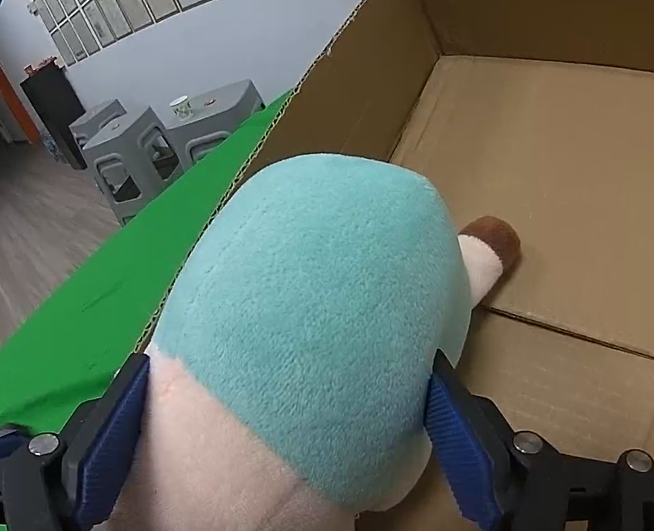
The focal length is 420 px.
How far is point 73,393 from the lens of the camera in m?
0.244

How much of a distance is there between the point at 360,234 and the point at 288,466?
0.055 meters

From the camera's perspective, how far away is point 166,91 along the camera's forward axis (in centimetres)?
208.0

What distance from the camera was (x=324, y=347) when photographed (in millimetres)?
90

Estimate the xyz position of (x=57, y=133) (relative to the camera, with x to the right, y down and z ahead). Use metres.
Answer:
(-2.300, -1.138, 2.989)

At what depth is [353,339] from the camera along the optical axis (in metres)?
0.091

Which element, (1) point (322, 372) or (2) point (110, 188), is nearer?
(1) point (322, 372)

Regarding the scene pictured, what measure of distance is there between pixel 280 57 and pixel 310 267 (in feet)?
5.107

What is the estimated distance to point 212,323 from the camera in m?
0.093

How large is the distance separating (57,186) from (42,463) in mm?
4067

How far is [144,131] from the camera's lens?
1820 mm

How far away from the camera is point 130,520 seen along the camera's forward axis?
0.245 feet

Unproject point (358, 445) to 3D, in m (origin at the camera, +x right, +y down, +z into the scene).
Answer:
(0.008, 0.040, 0.089)

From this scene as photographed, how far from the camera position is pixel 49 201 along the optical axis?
3.098 meters

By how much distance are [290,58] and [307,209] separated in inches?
59.22

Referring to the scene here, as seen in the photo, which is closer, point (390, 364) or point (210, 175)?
point (390, 364)

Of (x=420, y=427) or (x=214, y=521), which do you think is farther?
(x=420, y=427)

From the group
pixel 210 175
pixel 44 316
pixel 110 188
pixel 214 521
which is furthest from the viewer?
pixel 110 188

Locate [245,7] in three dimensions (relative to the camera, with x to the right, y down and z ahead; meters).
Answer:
(-0.280, -0.954, 1.338)

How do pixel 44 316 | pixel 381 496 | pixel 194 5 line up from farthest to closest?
pixel 194 5 → pixel 44 316 → pixel 381 496

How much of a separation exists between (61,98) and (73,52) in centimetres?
58.4

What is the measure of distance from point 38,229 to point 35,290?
87.3 centimetres

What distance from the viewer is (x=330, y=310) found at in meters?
0.093
